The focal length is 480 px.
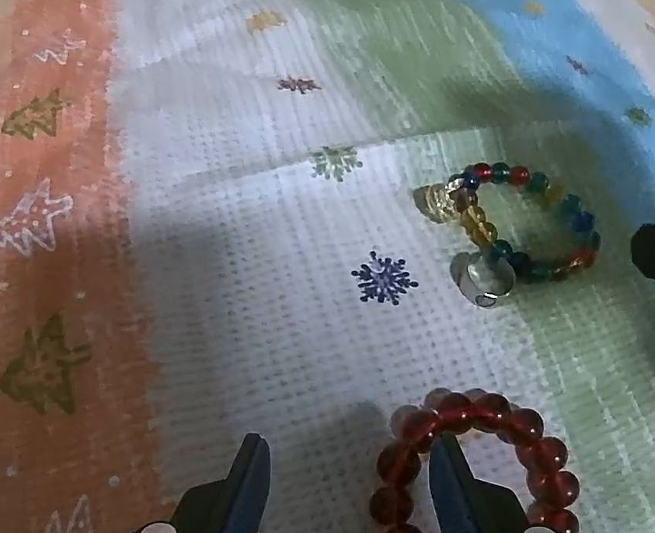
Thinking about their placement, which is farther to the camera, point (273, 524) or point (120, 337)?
point (120, 337)

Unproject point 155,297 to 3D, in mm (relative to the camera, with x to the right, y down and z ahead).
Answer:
(-62, 10, 166)

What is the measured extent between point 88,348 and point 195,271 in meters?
0.049

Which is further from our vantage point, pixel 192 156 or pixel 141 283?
pixel 192 156

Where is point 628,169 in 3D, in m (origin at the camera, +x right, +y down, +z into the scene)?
(0.161, -0.058, 0.220)

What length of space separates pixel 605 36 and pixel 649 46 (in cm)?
5.4

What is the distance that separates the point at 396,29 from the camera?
0.259m

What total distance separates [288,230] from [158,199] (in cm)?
5.6

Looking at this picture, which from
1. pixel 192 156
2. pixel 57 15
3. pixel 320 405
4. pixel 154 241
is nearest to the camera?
pixel 320 405

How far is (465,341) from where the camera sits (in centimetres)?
16.5

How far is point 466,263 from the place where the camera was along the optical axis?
0.596 ft

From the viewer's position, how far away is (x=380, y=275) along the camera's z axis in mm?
176

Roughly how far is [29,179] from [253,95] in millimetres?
113

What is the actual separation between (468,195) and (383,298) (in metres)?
0.065

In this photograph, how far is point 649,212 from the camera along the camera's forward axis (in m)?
0.208

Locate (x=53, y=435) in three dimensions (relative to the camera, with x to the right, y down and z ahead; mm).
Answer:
(-95, 54, 137)

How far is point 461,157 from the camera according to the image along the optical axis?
210mm

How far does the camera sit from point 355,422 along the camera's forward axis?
0.148 metres

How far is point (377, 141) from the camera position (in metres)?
0.210

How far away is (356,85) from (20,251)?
0.174 m

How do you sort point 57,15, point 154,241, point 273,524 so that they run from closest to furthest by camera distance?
point 273,524 → point 154,241 → point 57,15

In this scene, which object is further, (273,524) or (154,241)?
(154,241)

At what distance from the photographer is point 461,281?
0.178m
